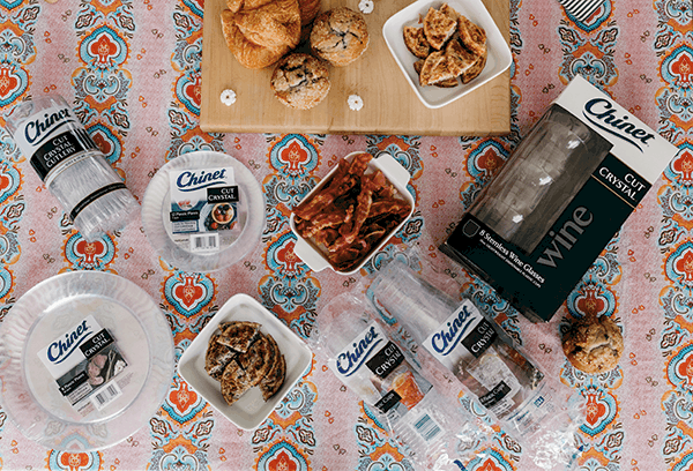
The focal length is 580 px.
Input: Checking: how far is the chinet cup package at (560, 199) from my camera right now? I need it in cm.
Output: 76 cm
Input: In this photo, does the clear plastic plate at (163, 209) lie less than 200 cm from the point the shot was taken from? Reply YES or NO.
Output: YES
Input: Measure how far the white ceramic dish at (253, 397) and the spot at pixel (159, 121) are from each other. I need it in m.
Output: 0.43 m
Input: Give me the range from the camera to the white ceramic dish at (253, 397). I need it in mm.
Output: 814 mm
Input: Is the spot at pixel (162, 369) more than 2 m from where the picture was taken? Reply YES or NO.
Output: NO
